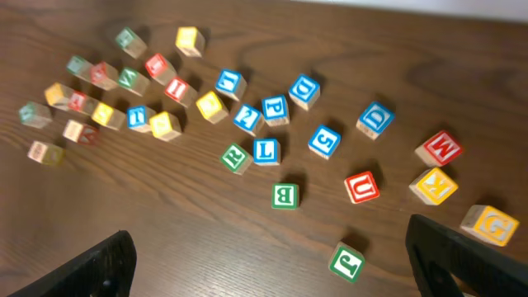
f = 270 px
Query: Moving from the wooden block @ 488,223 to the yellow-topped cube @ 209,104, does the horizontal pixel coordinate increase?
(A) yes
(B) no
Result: B
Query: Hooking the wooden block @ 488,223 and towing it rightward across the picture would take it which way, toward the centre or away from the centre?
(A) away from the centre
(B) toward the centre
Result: A
